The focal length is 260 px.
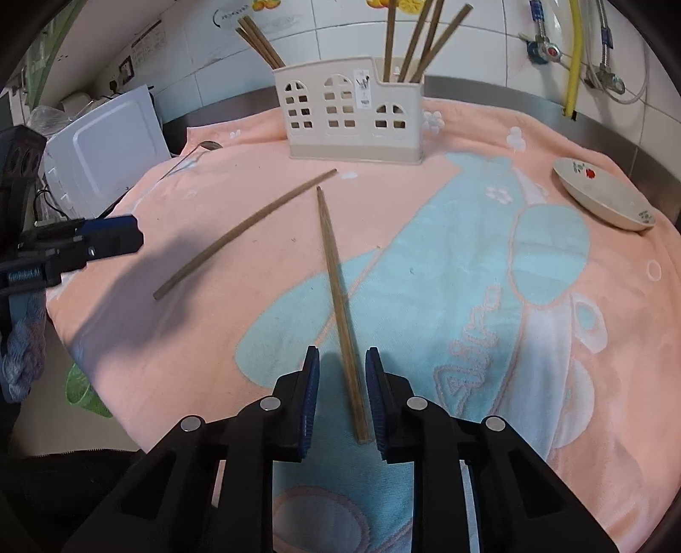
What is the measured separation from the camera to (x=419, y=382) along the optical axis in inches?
4.71

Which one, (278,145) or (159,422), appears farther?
(278,145)

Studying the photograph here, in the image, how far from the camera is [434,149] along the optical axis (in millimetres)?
333

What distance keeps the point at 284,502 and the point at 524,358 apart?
14.2 cm

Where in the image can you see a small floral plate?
(604, 194)

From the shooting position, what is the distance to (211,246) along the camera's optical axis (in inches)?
8.64

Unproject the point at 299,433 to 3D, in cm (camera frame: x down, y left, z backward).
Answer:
(4.1, 1.1, -6.6)

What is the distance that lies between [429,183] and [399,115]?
9.2 cm

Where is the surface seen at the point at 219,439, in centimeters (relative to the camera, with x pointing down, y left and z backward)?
(4.5, 3.6, -6.3)

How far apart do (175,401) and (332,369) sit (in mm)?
97

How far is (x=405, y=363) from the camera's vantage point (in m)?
0.128

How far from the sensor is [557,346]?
11.4 cm

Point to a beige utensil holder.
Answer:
(353,114)

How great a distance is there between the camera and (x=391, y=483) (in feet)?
0.290

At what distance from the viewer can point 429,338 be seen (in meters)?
0.136

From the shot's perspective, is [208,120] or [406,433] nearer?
[406,433]

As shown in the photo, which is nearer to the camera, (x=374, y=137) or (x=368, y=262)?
(x=368, y=262)

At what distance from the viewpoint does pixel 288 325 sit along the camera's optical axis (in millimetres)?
152

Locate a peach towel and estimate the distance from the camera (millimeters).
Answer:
(213,340), 150 millimeters

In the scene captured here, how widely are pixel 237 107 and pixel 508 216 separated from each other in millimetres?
552
